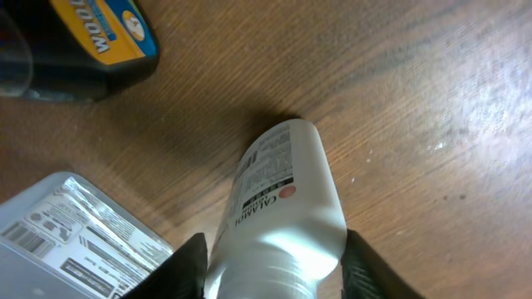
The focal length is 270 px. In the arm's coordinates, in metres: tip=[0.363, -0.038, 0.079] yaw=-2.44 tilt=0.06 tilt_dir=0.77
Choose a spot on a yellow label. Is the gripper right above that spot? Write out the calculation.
Yellow label: pixel (91, 37)
Where the gripper would land: (271, 145)
Gap right in the picture ~ -0.064 m
Gap up in the picture ~ 0.066 m
Picture right, in the arm's axes = (cos(yaw), sin(yaw)) = (cos(-2.44), sin(-2.44)) = (-0.764, -0.645)
Picture up, in the arm's axes = (-sin(yaw), cos(yaw)) = (0.645, -0.764)
Move = gap right * picture right + gap up * picture up = -0.064 * (-0.764, -0.645) + 0.066 * (0.645, -0.764) = (0.091, -0.009) m
New position = tip + move = (0.363, -0.038) + (0.091, -0.009) = (0.454, -0.047) m
Distance to move = sqrt(0.091**2 + (-0.009)**2) = 0.091 m
Lined up (within 0.02 m)? 0.091 >= 0.02, so no
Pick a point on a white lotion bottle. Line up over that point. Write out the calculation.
White lotion bottle: pixel (286, 199)
Where the gripper would land: (271, 145)
Gap right in the picture ~ 0.007 m
Gap up in the picture ~ 0.015 m (measured in the arm's xy plane; from this camera angle, the point appears below the landing spot)
Picture right, in the arm's axes = (cos(yaw), sin(yaw)) = (cos(-2.44), sin(-2.44)) = (-0.764, -0.645)
Picture up, in the arm's axes = (-sin(yaw), cos(yaw)) = (0.645, -0.764)
Move = gap right * picture right + gap up * picture up = 0.007 * (-0.764, -0.645) + 0.015 * (0.645, -0.764) = (0.004, -0.016) m
New position = tip + move = (0.363, -0.038) + (0.004, -0.016) = (0.367, -0.054) m
Distance to move = sqrt(0.004**2 + (-0.016)**2) = 0.016 m
Lined up before moving (within 0.02 m)? 0.016 < 0.02, so yes
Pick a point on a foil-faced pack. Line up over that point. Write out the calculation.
Foil-faced pack: pixel (75, 241)
Where the gripper would land: (271, 145)
Gap right in the picture ~ -0.112 m
Gap up in the picture ~ -0.044 m
Picture right, in the arm's axes = (cos(yaw), sin(yaw)) = (cos(-2.44), sin(-2.44)) = (-0.764, -0.645)
Picture up, in the arm's axes = (-sin(yaw), cos(yaw)) = (0.645, -0.764)
Move = gap right * picture right + gap up * picture up = -0.112 * (-0.764, -0.645) + (-0.044) * (0.645, -0.764) = (0.057, 0.106) m
New position = tip + move = (0.363, -0.038) + (0.057, 0.106) = (0.420, 0.068) m
Distance to move = sqrt(0.057**2 + 0.106**2) = 0.120 m
Lined up before moving (within 0.02 m)? 0.120 >= 0.02, so no
